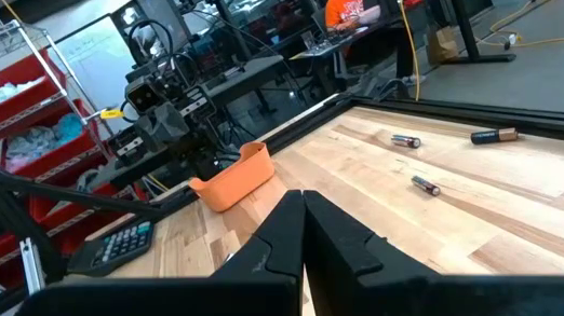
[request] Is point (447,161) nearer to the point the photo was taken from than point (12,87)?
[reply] Yes
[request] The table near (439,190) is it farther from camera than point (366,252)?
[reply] Yes
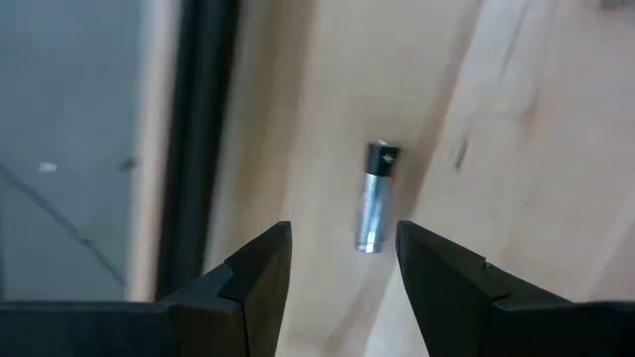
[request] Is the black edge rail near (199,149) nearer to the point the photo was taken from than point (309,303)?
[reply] Yes
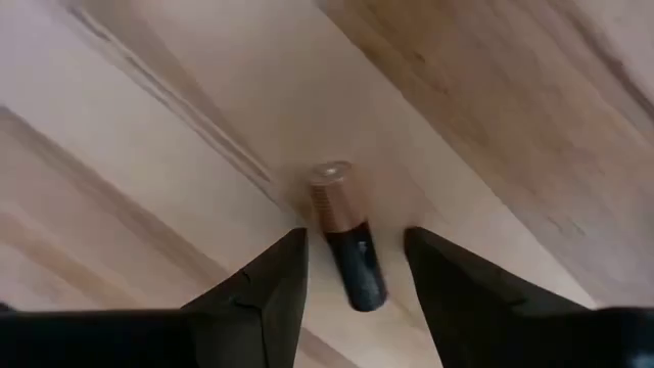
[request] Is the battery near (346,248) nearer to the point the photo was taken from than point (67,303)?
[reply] Yes
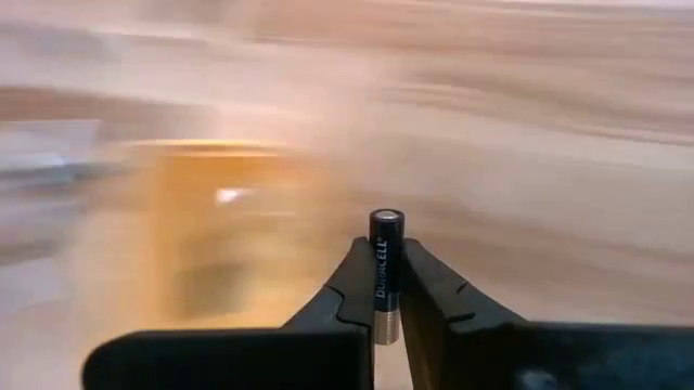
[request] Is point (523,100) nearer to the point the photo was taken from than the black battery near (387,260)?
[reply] No
